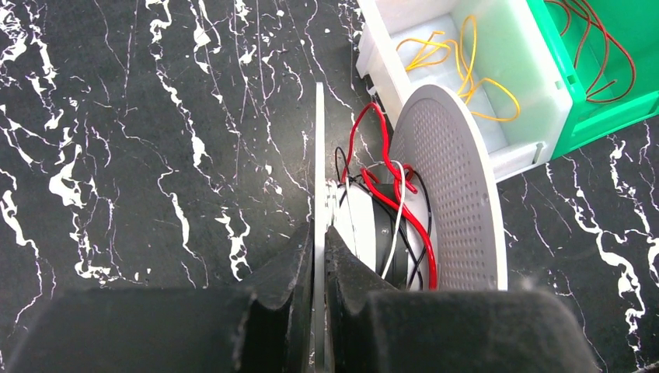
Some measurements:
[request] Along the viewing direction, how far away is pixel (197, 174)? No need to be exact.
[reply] 31 cm
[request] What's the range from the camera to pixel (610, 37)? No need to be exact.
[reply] 30 cm
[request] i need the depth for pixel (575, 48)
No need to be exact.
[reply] 33 cm
